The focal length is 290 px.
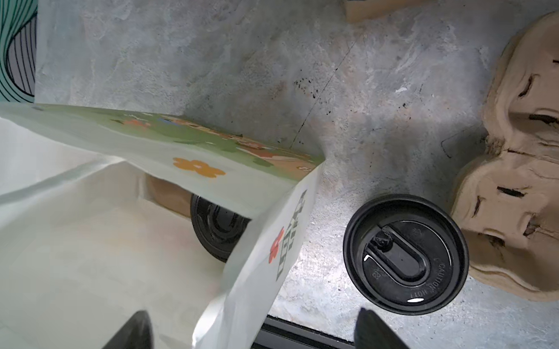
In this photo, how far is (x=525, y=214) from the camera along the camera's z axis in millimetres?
294

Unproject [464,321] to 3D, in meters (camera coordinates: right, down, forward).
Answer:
(0.197, 0.148, 0.338)

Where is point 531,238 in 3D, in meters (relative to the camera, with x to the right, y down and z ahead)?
(0.231, 0.055, 0.293)

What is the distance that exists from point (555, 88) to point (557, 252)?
133mm

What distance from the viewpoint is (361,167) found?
34.7 cm

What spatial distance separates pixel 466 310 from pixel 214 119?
35.8 centimetres

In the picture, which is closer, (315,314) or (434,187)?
(434,187)

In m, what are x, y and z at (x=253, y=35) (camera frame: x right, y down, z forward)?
(-0.035, -0.168, 0.362)

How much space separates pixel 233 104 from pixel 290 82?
0.08m

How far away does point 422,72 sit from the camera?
32.4 cm

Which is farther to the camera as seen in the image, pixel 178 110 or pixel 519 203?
pixel 178 110

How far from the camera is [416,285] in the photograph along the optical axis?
0.748 feet

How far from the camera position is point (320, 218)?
363 millimetres

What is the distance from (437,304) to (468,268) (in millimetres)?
34

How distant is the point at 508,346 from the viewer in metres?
0.33

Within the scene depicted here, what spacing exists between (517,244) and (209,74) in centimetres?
38.0

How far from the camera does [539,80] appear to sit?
0.27 m

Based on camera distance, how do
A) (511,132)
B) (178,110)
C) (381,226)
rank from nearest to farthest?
(381,226), (511,132), (178,110)

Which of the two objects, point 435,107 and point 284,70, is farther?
point 284,70

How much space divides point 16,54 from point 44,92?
0.325 feet

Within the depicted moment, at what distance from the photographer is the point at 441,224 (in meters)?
0.23

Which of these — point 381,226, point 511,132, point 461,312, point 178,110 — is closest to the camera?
point 381,226

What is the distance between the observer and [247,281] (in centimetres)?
13.9
